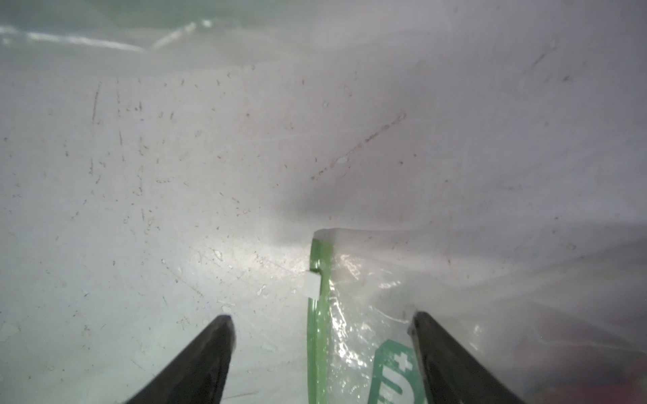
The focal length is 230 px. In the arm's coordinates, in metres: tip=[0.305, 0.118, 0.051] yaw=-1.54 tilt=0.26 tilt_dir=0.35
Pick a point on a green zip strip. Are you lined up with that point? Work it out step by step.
Green zip strip: at (322, 248)
Where the gripper would land: (326, 276)
Offset right in the picture: about -0.003 m
Offset up in the picture: about 0.015 m
Picture right, in the arm's axes = (cos(yaw), sin(yaw)) = (cos(-1.54), sin(-1.54)) = (0.031, -1.000)
Picture up, in the arm's axes = (-sin(yaw), cos(yaw)) = (1.000, 0.031)
Move = offset right * picture right + offset up * picture up = -0.003 * (0.031, -1.000) + 0.015 * (1.000, 0.031) = (0.015, 0.003) m
New position = tip + move = (0.305, 0.118) + (0.015, 0.003) = (0.320, 0.121) m
Distance to move = sqrt(0.015^2 + 0.003^2) = 0.015 m
Lined up (within 0.02 m)? 0.015 < 0.02, so yes
